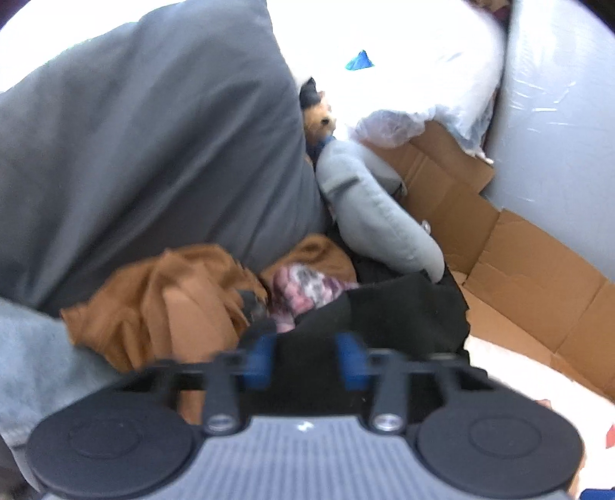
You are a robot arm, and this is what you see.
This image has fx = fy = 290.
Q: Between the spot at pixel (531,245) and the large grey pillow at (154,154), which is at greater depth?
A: The spot at pixel (531,245)
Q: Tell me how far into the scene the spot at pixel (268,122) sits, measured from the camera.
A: ~31.9 cm
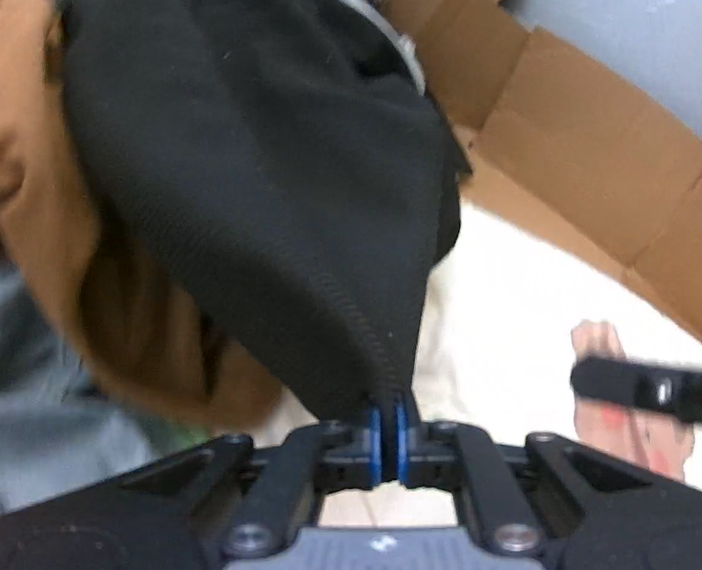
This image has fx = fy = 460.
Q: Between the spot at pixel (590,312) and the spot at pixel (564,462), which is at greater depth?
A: The spot at pixel (590,312)
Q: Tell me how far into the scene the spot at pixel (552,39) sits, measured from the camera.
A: ~49.1 cm
